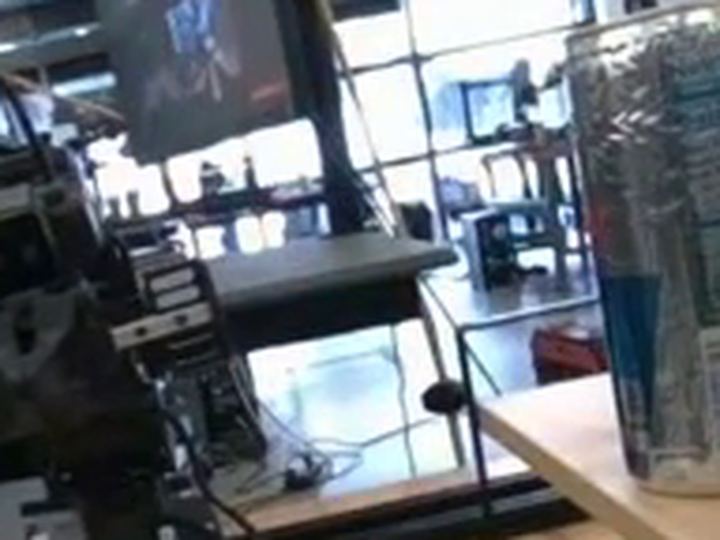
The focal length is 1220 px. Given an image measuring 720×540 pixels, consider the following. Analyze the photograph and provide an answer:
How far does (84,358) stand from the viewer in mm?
569

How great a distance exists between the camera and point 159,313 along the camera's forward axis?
1.962ft

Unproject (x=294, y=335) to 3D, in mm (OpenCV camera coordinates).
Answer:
(-67, 65, 1193)

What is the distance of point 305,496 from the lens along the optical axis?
941mm

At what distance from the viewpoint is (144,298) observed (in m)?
0.599

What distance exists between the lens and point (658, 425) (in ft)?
1.210

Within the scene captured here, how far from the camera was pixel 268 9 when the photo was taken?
1157 mm

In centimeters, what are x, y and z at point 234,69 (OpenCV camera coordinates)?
(-13.0, -19.7, 125.1)

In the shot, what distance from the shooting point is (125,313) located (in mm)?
597

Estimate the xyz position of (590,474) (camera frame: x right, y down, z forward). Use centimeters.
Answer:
(7.3, 6.6, 40.2)

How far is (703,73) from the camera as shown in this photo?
0.352 m

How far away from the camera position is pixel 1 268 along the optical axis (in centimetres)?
59.4
